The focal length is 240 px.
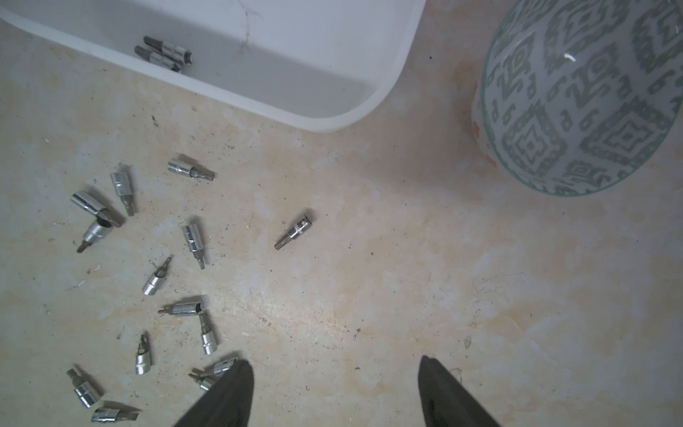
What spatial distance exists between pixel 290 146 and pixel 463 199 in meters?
0.151

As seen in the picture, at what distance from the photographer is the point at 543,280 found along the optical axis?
0.214m

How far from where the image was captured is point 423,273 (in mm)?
213

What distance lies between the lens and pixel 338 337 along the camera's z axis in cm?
22.2

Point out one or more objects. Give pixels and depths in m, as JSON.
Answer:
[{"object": "grey-green patterned bowl", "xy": [576, 103], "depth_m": 0.177}]

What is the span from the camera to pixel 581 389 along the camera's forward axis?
0.758 feet

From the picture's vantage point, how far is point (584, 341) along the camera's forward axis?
224 mm

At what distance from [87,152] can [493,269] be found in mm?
360

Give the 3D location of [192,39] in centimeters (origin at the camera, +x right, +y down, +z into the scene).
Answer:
(-11.1, -13.4, 18.5)

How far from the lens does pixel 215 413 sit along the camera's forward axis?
66 mm

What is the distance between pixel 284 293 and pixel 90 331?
0.611 feet

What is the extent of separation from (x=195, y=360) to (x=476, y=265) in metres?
0.272

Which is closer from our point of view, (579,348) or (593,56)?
(593,56)

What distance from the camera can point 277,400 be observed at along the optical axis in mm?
232

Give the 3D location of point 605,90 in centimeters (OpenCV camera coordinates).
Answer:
(18.6, -8.8, 16.6)

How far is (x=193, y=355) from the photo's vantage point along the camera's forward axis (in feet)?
0.739

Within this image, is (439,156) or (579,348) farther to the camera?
(579,348)
